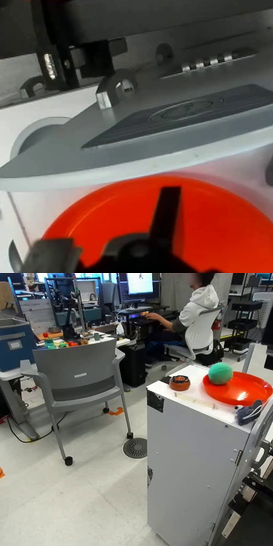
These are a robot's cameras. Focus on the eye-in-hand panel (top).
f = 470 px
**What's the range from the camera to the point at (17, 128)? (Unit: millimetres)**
742

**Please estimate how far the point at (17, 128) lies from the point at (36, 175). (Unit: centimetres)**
47.6

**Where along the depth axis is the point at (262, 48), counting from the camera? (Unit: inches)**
24.1

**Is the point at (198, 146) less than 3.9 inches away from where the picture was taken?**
No.

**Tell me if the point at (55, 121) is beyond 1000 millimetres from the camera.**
No.

